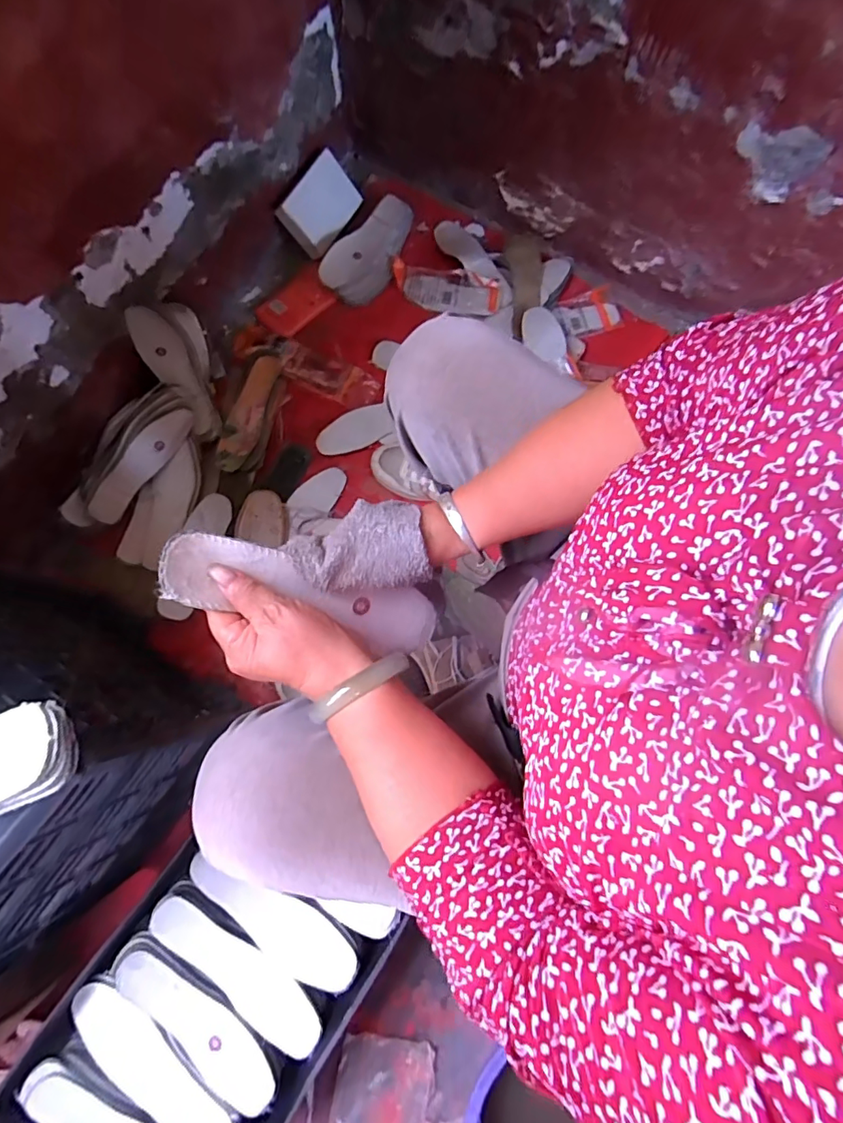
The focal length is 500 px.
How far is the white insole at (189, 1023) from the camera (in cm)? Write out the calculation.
Endpoints: (129, 947), (269, 1103)
Physical size ≈ 24.1 cm
Size in pixels = √((269 - 129)² + (1103 - 947)²) = 210 px
Distance = focal length · physical size / size in pixels = 500 · 24.1 / 210 = 57.4 cm
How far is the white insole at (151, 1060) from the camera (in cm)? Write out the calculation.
Endpoints: (83, 987), (194, 1122)
Physical size ≈ 19.9 cm
Size in pixels = √((194 - 83)² + (1122 - 987)²) = 175 px
Distance = focal length · physical size / size in pixels = 500 · 19.9 / 175 = 56.9 cm
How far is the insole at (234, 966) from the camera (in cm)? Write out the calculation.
Endpoints: (161, 901), (315, 1045)
Physical size ≈ 24.5 cm
Size in pixels = √((315 - 161)² + (1045 - 901)²) = 211 px
Distance = focal length · physical size / size in pixels = 500 · 24.5 / 211 = 58.1 cm
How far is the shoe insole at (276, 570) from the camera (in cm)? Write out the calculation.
Endpoints: (160, 557), (435, 630)
Physical size ≈ 21.7 cm
Size in pixels = √((435 - 160)² + (630 - 557)²) = 285 px
Distance = focal length · physical size / size in pixels = 500 · 21.7 / 285 = 38.1 cm
